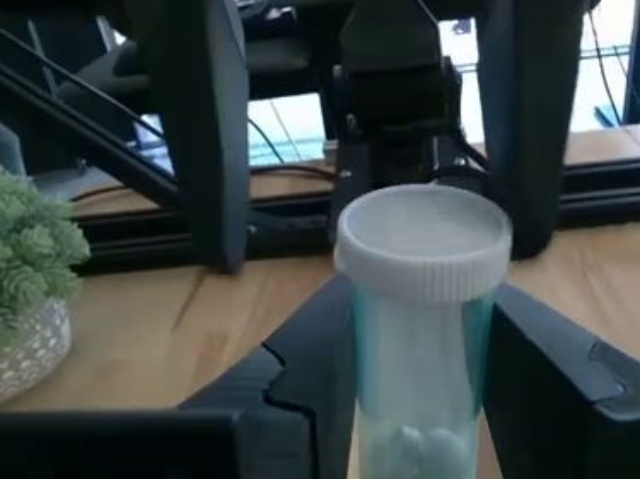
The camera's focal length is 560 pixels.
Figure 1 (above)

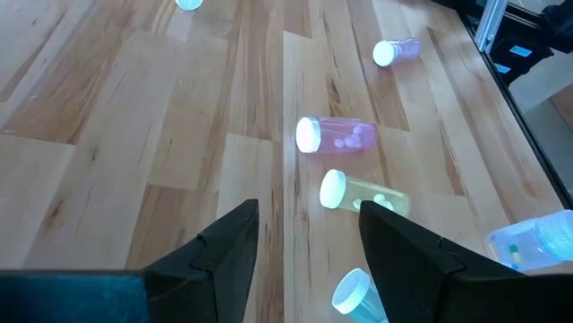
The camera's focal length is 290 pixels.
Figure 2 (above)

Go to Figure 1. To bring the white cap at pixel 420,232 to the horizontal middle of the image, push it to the left.
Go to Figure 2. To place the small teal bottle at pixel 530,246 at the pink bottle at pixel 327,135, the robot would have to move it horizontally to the left in the image.
